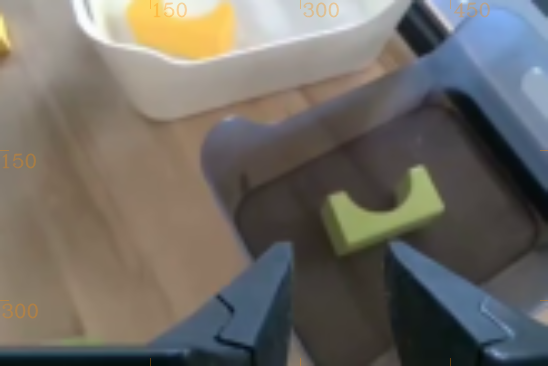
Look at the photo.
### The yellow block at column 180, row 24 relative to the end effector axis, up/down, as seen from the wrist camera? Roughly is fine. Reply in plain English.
Approximately 0.06 meters up.

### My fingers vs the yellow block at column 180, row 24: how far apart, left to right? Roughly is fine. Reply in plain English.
Roughly 0.09 meters to the left for the yellow block at column 180, row 24.

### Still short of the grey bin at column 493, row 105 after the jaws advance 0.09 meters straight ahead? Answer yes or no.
yes

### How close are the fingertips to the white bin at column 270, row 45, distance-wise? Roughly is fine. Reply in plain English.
0.16 meters away.

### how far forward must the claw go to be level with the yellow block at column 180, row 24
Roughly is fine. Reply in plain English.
0.19 meters ahead.

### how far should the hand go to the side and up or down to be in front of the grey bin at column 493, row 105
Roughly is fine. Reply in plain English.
0.11 meters to the right and 0.01 meters up, roughly.

